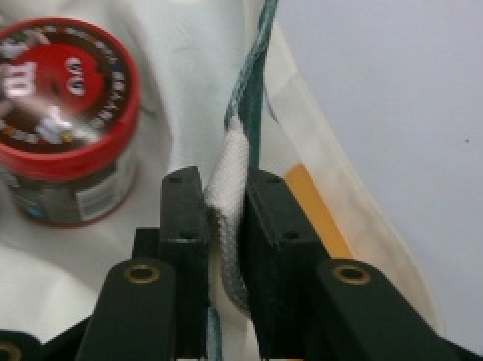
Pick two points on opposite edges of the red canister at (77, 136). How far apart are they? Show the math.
Actual span: about 8.7 cm
Edge pixels: (5, 28), (121, 201)
Apparent span = sqrt((121 - 5)^2 + (201 - 28)^2) = 208 px
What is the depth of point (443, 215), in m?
0.243
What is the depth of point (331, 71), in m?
0.275
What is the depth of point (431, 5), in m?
0.312
